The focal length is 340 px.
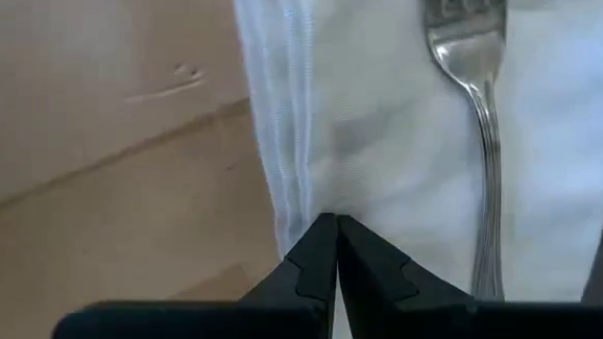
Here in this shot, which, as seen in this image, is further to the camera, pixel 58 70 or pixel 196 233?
pixel 196 233

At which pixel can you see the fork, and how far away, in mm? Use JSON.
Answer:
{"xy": [484, 115], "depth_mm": 120}

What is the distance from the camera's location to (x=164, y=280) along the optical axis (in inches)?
4.36

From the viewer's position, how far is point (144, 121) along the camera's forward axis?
95 millimetres

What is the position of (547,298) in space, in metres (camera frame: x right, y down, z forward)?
(0.112, 0.059, 0.152)

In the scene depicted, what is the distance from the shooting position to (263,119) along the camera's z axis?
0.100m

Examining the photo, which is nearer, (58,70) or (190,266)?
(58,70)

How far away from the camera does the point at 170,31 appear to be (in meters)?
0.089

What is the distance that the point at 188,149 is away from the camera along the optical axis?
0.100m

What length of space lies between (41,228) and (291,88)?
84 mm

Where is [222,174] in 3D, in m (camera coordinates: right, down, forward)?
(-0.024, 0.002, 0.103)

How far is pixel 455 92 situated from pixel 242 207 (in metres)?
0.081

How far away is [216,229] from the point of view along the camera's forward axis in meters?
0.109

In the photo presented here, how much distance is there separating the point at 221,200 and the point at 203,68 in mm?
40

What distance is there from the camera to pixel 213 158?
10.1cm

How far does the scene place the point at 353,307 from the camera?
0.081 m

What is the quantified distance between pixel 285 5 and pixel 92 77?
0.055 meters
